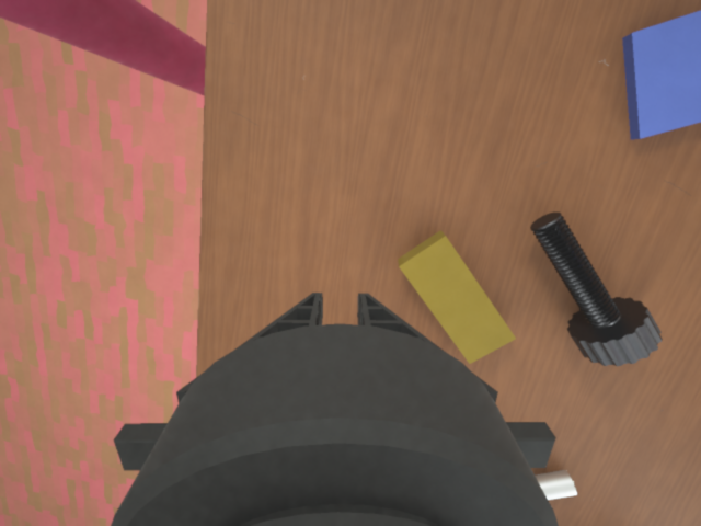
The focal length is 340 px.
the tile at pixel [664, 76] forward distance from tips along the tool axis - 9cm
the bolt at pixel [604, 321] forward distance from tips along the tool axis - 5cm
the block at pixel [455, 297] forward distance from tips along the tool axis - 7cm
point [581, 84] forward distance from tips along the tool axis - 10cm
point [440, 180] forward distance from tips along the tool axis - 10cm
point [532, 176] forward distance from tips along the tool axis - 10cm
